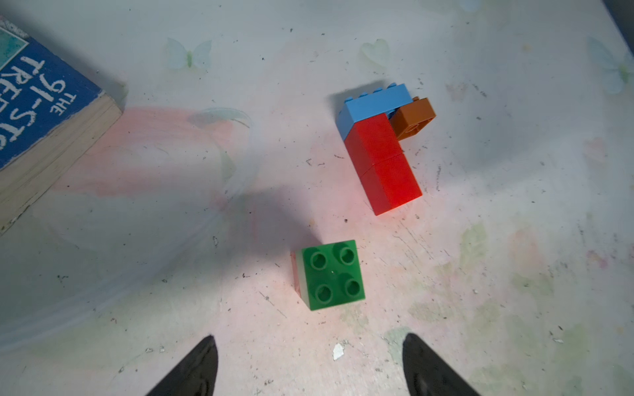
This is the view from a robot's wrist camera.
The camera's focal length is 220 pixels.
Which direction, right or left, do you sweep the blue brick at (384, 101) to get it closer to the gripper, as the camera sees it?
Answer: Left
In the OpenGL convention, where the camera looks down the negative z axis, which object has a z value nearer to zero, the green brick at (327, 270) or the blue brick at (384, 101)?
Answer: The green brick
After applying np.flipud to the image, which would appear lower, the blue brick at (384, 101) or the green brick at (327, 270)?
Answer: The blue brick
